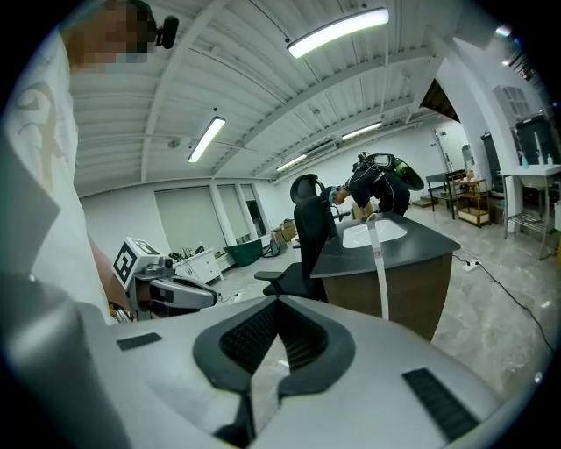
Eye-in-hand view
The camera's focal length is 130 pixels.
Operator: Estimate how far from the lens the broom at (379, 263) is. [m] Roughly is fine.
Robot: The broom at (379, 263) sits about 0.30 metres away.
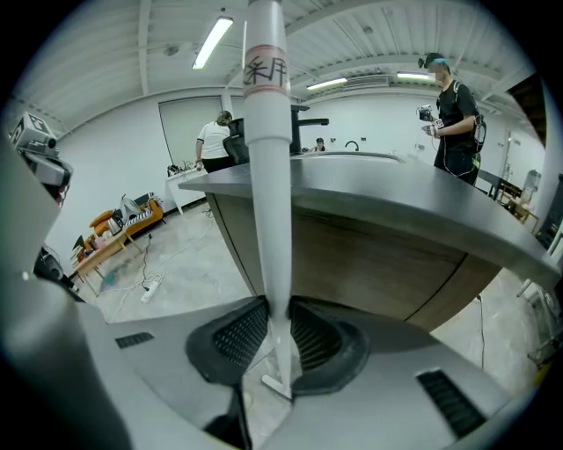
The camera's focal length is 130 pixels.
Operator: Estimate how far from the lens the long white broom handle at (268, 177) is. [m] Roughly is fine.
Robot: The long white broom handle at (268, 177) sits about 0.07 metres away.
